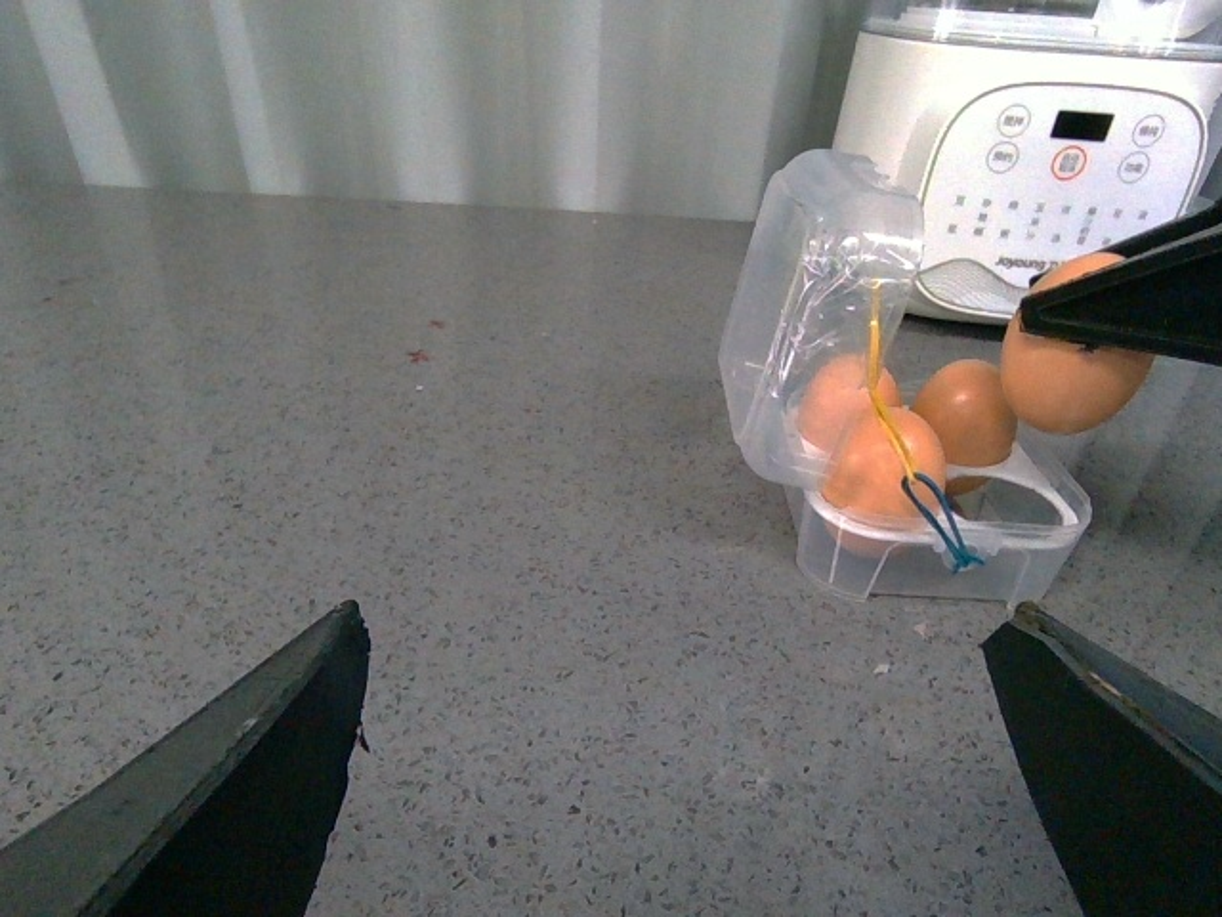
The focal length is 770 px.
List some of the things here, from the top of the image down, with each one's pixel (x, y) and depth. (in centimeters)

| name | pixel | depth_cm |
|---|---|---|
| white rice cooker | [1030, 136] | 42.8 |
| clear plastic container | [831, 235] | 20.7 |
| clear plastic container | [1030, 514] | 29.0 |

